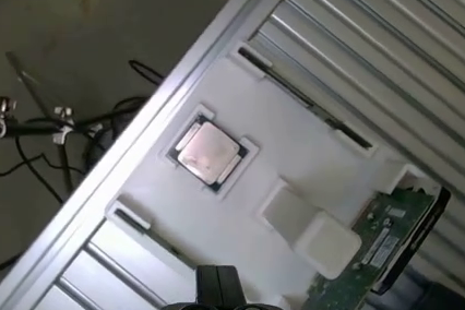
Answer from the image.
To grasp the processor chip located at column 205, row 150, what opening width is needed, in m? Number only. 0.049
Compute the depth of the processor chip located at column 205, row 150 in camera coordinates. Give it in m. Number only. 0.358
